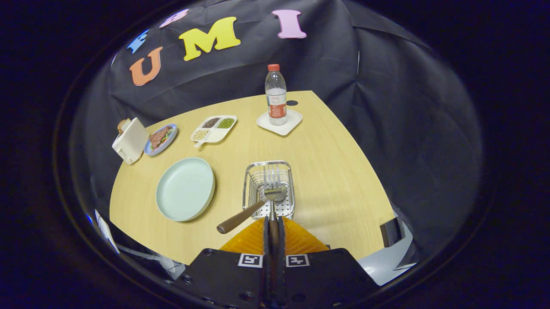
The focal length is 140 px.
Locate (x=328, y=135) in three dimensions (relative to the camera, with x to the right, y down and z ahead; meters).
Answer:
(0.154, -0.081, 0.405)

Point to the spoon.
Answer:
[247, 212]

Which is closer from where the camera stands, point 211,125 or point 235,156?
point 235,156

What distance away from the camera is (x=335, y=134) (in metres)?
0.409

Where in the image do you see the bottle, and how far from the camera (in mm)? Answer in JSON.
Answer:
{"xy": [275, 95], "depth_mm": 350}

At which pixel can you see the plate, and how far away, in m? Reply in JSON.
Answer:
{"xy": [185, 188], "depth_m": 0.309}

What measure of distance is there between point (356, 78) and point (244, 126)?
813 mm

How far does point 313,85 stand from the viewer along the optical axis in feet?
2.410

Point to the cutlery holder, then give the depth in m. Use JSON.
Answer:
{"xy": [281, 207], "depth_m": 0.266}

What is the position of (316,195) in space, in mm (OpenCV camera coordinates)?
(83, 92, 284)

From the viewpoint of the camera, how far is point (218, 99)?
720 mm

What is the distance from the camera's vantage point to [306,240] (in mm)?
88

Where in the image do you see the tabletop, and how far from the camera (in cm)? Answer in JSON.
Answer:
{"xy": [335, 171], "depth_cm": 32.3}

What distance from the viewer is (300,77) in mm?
695

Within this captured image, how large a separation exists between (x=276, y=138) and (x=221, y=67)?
0.616 meters

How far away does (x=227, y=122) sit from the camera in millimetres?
478

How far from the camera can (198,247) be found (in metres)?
0.199

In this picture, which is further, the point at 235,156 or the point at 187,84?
the point at 187,84

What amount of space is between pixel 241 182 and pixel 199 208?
13.3 cm

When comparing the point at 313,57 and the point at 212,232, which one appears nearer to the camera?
the point at 212,232

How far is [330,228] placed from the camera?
0.746 feet

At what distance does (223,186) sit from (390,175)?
944 millimetres
